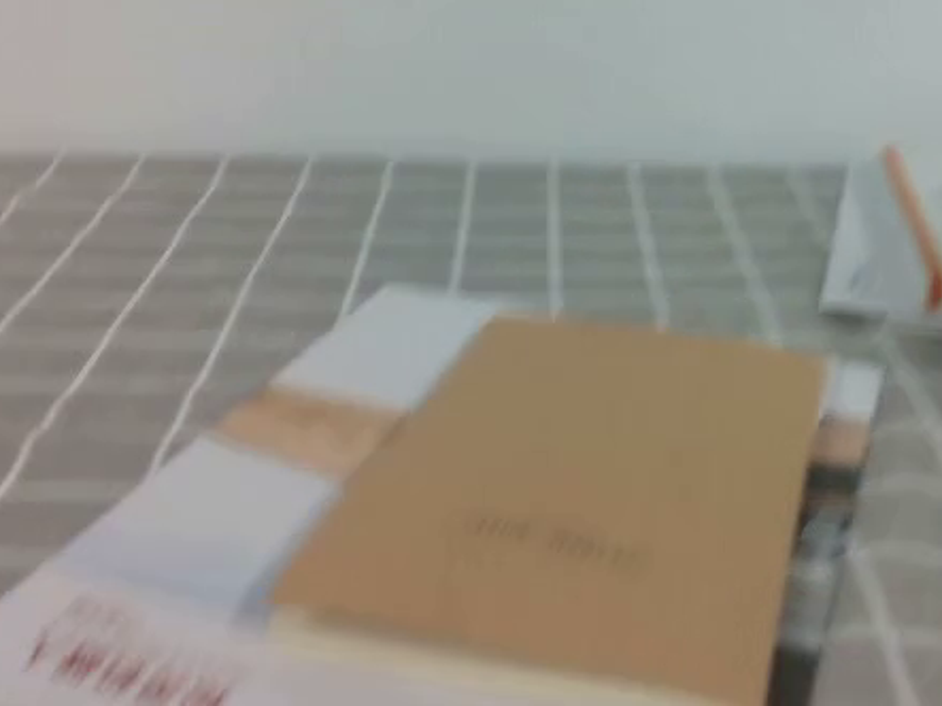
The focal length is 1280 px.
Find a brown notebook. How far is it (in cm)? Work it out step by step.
Location: (570, 530)
Opposite edges: (362, 465), (790, 548)
Apparent size = √((790 - 362)² + (548 - 465)²) = 436 px
Physical size ≈ 14.4 cm
Depth = focal length · physical size / apparent size = 1280 · 14.4 / 436 = 42.3 cm
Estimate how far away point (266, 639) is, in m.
0.375
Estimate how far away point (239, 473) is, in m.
0.455
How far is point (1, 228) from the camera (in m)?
0.674
